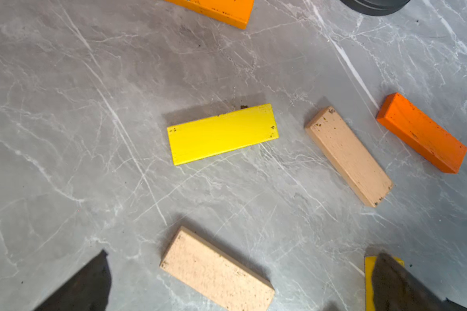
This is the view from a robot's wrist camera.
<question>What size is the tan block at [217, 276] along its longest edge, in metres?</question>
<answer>0.089m</answer>
